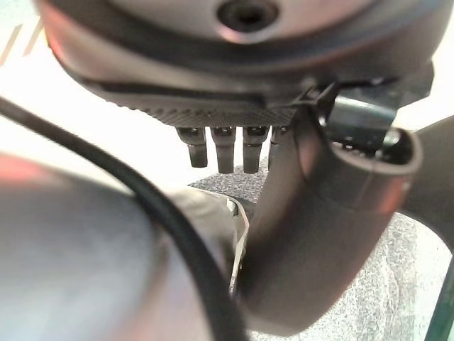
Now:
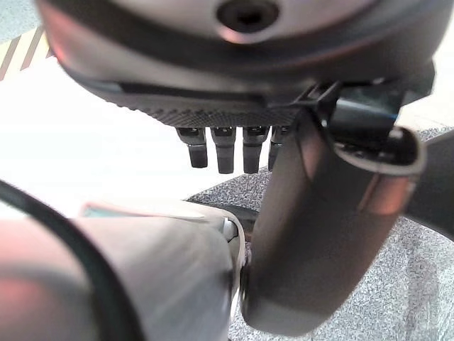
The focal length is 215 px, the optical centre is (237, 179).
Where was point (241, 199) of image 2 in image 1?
[234, 189]
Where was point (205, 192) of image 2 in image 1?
[200, 182]
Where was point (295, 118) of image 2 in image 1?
on the gripper
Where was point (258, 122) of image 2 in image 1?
on the gripper
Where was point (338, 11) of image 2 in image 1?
on the gripper
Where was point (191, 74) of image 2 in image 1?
on the gripper
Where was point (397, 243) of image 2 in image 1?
hidden
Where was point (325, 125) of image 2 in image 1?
on the gripper
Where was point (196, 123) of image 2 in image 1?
on the gripper
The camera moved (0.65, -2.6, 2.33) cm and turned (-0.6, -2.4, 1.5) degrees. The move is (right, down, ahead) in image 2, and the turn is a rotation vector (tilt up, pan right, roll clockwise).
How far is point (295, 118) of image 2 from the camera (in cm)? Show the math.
In image 1: it moves with the camera, so can't triangulate
Depth by eye ≈ 6.5 cm
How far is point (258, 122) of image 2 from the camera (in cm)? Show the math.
In image 1: it moves with the camera, so can't triangulate
Depth by eye ≈ 8.2 cm
